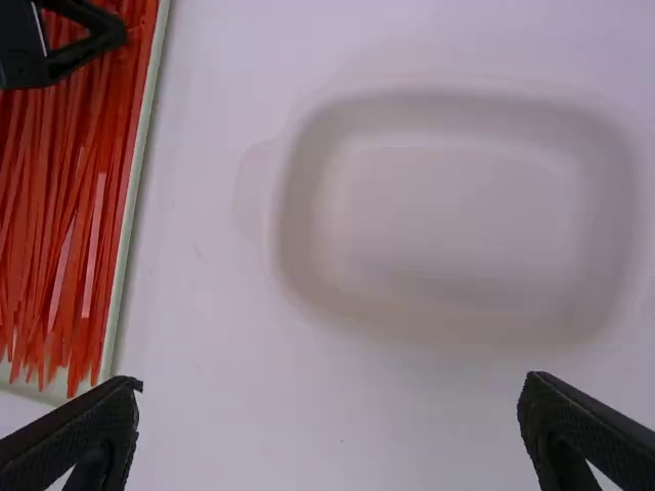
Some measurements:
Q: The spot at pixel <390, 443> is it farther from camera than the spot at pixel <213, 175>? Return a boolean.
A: False
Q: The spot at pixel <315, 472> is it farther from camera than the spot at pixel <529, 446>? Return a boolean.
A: True
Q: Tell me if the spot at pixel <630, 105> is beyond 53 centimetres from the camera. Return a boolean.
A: False
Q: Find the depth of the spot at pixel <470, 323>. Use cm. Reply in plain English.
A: The distance from the camera to the spot at pixel <470, 323> comes out to 23.9 centimetres.
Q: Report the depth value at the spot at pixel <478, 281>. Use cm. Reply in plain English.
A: Seen from the camera, the spot at pixel <478, 281> lies at a depth of 23.8 centimetres.
